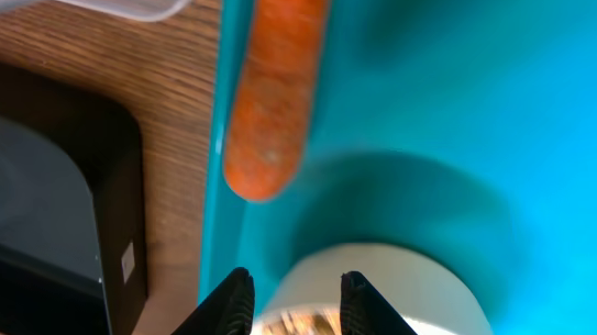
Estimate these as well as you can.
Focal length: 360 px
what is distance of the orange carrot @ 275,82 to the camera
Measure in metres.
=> about 0.11 m
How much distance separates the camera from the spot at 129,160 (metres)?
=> about 0.16 m
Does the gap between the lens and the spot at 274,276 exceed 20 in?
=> nope
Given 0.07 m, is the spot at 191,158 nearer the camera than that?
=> nope
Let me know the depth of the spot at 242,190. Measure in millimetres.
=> about 131 mm
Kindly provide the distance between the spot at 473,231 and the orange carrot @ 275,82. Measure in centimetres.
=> about 10 cm
